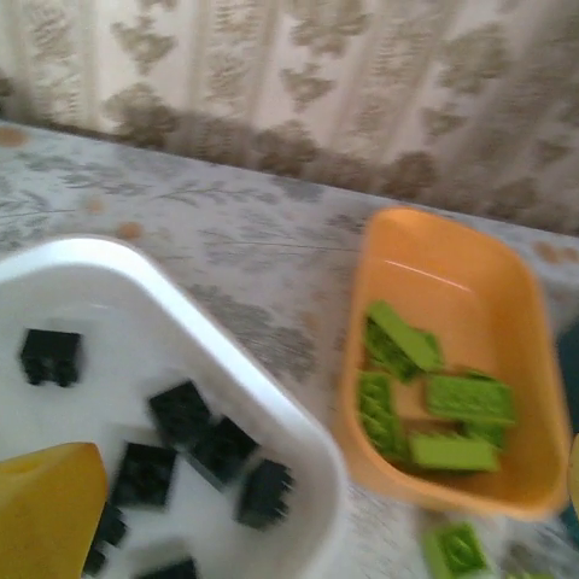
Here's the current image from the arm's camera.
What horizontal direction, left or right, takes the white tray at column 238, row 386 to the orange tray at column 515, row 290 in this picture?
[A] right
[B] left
A
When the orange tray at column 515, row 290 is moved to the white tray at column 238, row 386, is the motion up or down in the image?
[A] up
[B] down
B
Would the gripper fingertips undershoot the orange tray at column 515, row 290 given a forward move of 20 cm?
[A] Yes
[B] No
A
